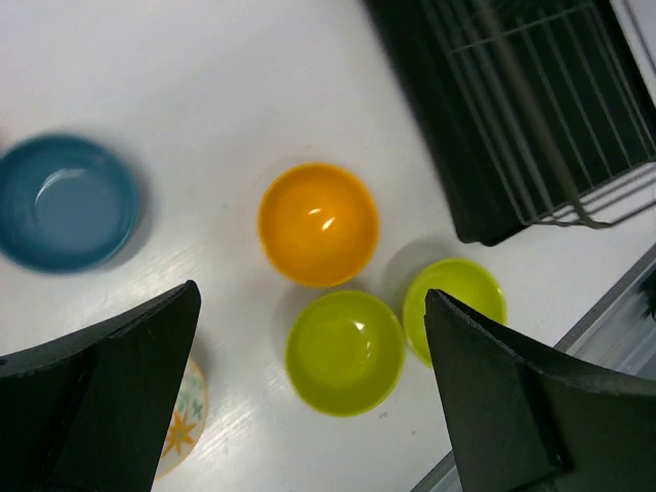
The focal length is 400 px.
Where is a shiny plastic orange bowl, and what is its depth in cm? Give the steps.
Pixel: (318, 220)
Endpoints: (299, 166), (338, 284)
Size in the image = √((338 - 299)² + (284 - 166)²) = 124 px
Physical size ≈ 11.2 cm
Depth = focal length · physical size / size in the image = 400 · 11.2 / 124 = 36.1 cm
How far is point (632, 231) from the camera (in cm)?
51.7
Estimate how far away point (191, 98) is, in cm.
39.5
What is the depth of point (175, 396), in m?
0.13
